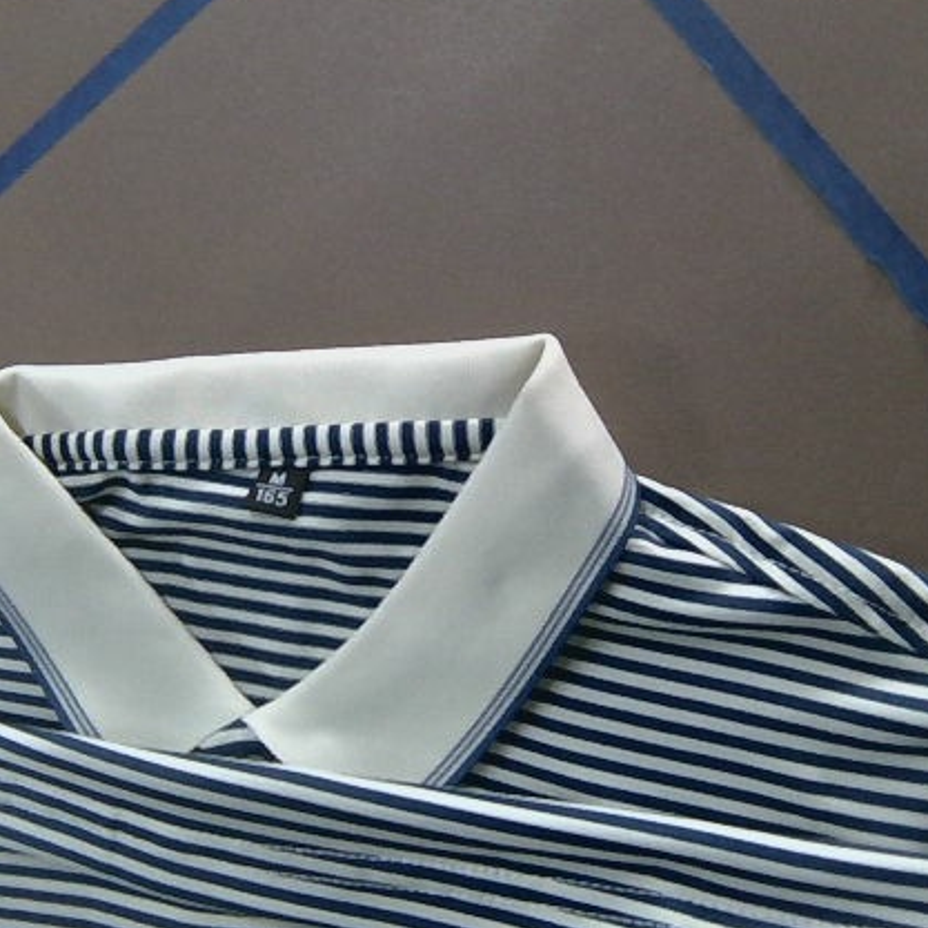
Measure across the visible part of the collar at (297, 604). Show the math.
Real size ≈ 10.7 cm
Opposite edges: (282, 353), (307, 766)
Size in pixels = sqrt((307 - 282)^2 + (766 - 353)^2) = 414 px
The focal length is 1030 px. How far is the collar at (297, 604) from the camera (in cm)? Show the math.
Distance from the camera = focal length * real size / size in pixels = 1030 * 10.7 / 414 = 26.6 cm
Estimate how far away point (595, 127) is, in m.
0.26
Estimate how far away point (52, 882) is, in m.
0.28
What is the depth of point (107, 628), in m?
0.28
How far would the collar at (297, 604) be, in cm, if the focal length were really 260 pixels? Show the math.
Distance from the camera = focal length * real size / size in pixels = 260 * 10.7 / 414 = 6.7 cm
